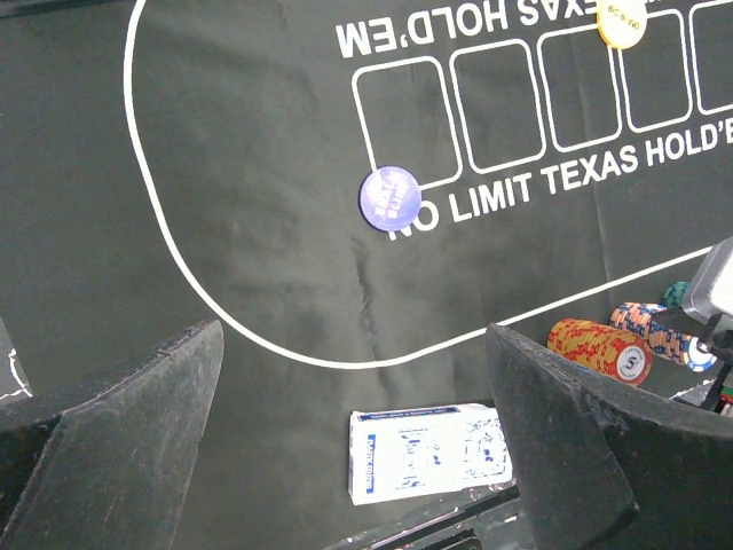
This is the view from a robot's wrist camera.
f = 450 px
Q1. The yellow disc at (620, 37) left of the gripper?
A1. No

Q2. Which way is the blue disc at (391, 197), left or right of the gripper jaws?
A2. From what I can see, right.

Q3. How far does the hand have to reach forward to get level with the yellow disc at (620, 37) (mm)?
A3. Roughly 311 mm.

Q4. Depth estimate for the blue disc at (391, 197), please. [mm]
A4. It's 334 mm away.

